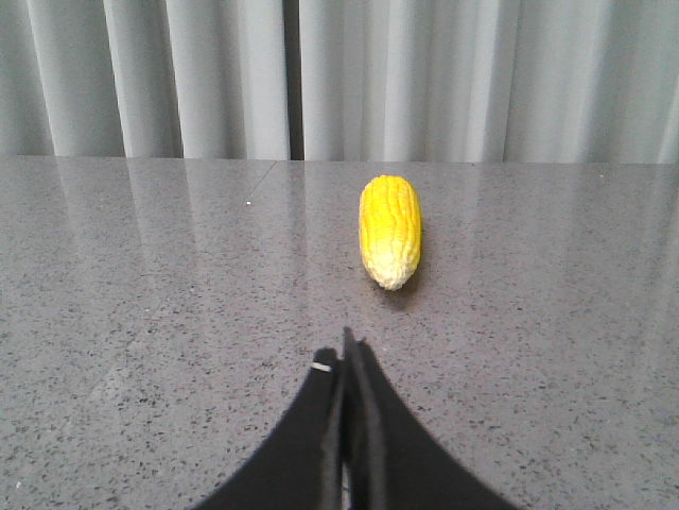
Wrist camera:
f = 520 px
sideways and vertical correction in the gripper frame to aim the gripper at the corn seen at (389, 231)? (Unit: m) 0.033 to the right, then 0.050 down
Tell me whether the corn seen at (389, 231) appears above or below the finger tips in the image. above
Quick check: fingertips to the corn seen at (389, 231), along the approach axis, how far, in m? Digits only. 0.248
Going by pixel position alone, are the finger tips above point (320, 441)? yes
